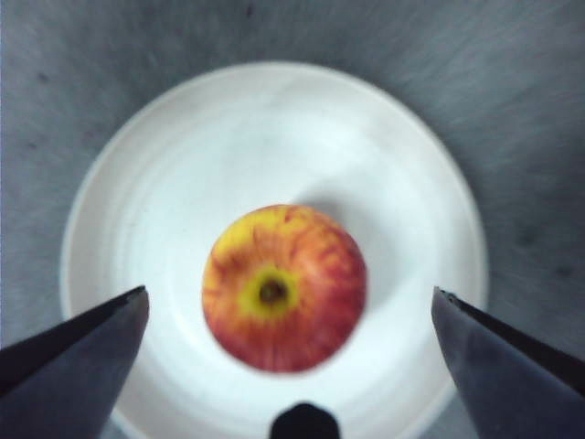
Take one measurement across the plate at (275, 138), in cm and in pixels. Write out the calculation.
Real size ≈ 17.8 cm
Edges: (273, 62), (273, 418)
Apparent size = 418 − 62 = 356 px
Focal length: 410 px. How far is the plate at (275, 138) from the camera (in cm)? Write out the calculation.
Distance = focal length × real size ÷ apparent size = 410 × 17.8 ÷ 356 = 20.5 cm
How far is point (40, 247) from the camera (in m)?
0.229
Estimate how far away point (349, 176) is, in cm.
21.8
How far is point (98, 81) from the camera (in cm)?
23.2
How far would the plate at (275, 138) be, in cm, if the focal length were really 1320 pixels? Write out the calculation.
Distance = focal length × real size ÷ apparent size = 1320 × 17.8 ÷ 356 = 66.0 cm
